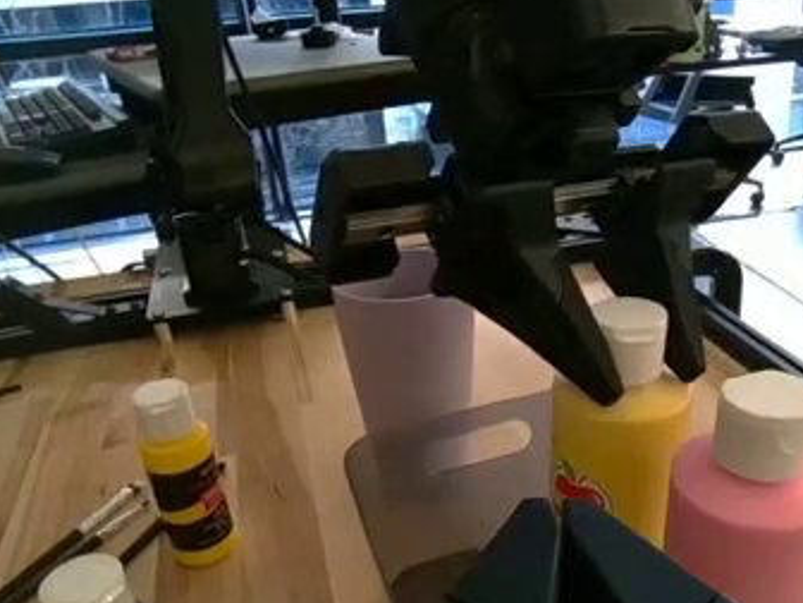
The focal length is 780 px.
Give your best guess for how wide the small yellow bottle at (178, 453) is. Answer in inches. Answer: 1.3 in
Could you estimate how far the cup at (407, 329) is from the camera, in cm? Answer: 39.0 cm
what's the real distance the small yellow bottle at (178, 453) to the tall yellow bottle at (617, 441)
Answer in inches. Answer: 9.0 in
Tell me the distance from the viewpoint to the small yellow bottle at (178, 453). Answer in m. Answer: 0.378 m
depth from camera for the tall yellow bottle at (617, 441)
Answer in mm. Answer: 265 mm
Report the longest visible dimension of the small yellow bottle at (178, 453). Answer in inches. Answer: 4.0 in
